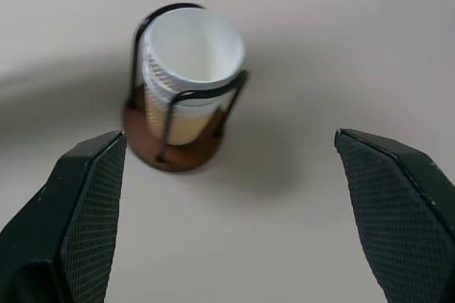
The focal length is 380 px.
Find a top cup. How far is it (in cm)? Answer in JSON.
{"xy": [194, 50], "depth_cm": 29.3}
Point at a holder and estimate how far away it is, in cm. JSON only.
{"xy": [169, 158], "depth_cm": 37.5}
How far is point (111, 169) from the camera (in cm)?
8.6
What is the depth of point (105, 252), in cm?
8.0
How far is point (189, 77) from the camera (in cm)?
28.6
